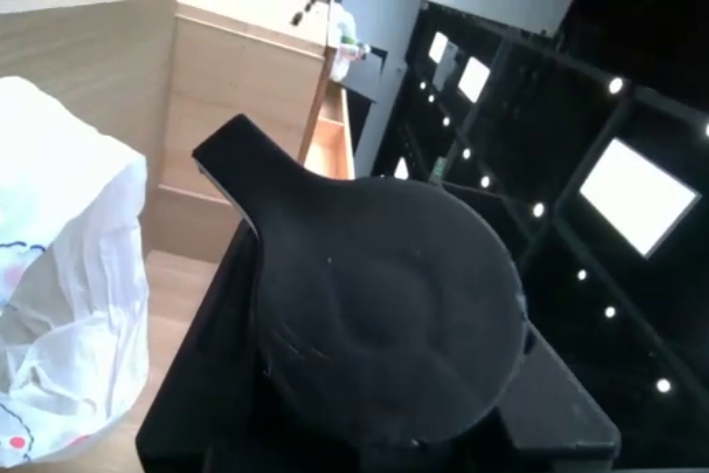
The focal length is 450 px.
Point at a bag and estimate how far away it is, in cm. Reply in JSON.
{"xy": [7, 191], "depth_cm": 26.6}
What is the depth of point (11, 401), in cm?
38.3
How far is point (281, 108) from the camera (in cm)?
77.2
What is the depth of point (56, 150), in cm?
29.5
